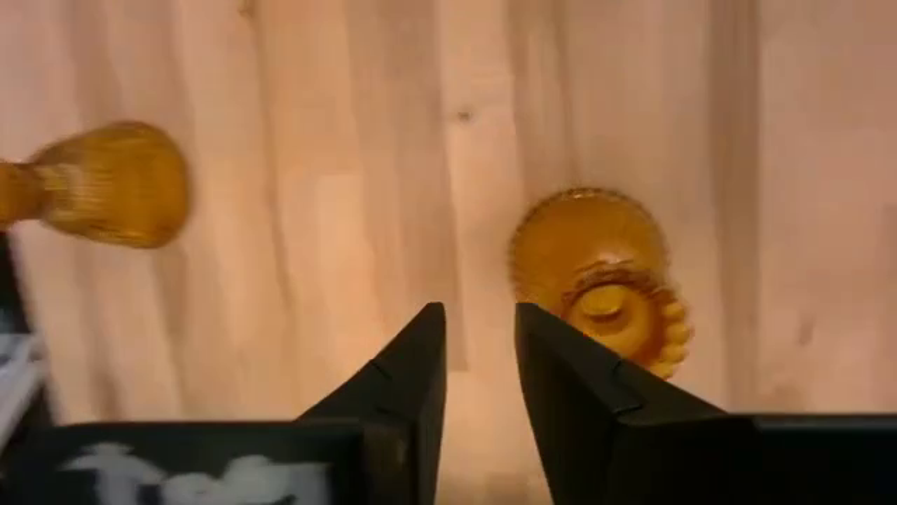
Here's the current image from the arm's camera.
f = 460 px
Operator check: the brass holder near (98, 184) left or right of TCP?
=> Left
Based on the wrist camera, what up or down move of the end effector aligns it with the brass holder near (98, 184)? A rough figure will do.
=> 0.01 m up
Robot self-check: advance 0.2 m in gripper direction; still short of the brass holder near (98, 184)? Return a boolean.
=> False
